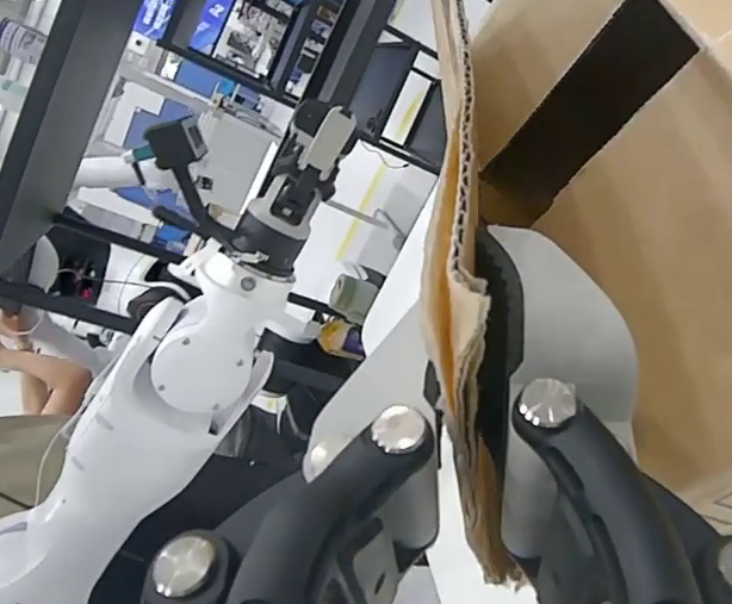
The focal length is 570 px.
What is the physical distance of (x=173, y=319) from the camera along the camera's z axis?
1.757ft

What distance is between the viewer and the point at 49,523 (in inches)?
22.81

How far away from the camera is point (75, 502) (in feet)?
1.87

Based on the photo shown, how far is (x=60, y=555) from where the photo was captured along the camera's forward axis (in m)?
0.58

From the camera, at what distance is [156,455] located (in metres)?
0.56

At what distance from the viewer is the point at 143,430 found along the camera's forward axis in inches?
21.45
